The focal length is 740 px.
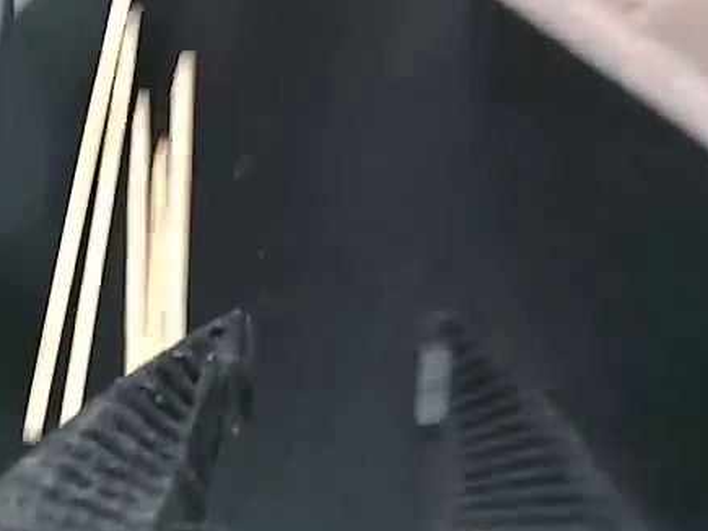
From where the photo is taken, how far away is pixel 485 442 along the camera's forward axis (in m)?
0.10

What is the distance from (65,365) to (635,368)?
0.18m

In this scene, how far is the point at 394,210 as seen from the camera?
237mm

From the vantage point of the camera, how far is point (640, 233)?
243 mm

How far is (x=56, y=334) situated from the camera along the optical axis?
0.23m

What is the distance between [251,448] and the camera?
9.24 inches

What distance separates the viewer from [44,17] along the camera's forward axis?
22.7cm

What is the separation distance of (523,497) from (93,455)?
0.05 metres

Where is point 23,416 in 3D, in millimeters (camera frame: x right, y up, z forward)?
(-104, -47, 230)

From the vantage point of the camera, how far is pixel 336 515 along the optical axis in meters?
0.24

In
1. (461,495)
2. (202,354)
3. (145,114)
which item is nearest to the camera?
(461,495)

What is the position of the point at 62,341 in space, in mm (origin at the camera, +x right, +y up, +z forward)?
(-92, -24, 230)

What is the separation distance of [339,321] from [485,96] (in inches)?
3.39

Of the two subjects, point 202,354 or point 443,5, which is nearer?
point 202,354

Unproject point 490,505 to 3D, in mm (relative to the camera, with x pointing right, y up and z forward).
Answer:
(16, -28, 90)

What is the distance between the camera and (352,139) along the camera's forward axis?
0.24 meters

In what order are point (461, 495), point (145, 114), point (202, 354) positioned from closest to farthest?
1. point (461, 495)
2. point (202, 354)
3. point (145, 114)

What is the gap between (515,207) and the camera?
24.0 cm

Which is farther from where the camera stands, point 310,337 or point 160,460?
point 310,337

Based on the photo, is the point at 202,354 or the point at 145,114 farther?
the point at 145,114

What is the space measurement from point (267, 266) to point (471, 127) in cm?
7.9

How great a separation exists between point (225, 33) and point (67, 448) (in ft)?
0.56

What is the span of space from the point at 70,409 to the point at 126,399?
140mm
